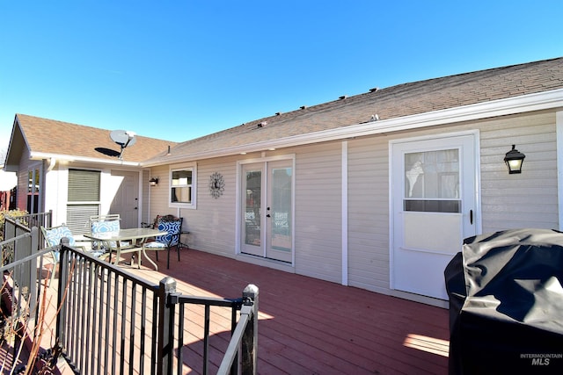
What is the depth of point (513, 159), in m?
3.039
